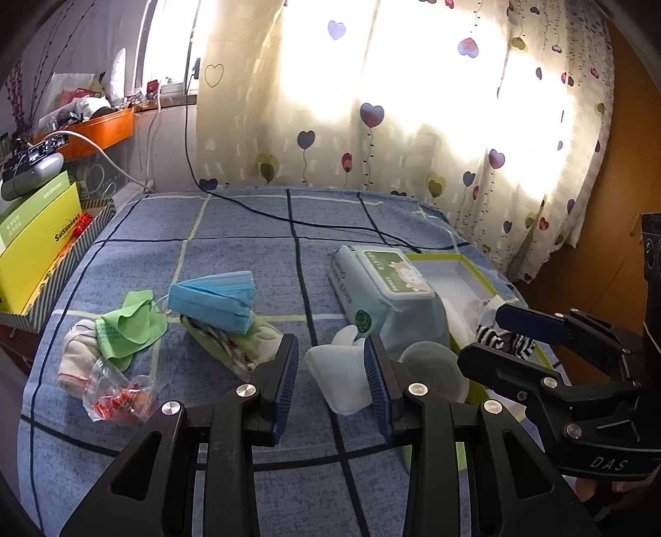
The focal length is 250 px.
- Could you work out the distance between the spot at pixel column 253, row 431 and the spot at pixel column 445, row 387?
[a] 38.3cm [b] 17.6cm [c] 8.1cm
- [b] 17.6cm
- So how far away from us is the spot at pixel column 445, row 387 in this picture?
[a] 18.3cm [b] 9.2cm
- [a] 18.3cm
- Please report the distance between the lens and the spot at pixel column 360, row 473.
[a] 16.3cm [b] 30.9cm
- [a] 16.3cm
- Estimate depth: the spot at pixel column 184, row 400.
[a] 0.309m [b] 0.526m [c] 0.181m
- [c] 0.181m
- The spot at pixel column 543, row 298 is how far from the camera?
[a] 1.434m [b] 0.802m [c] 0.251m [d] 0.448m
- [b] 0.802m
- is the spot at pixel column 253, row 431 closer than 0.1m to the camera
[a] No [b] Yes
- [b] Yes
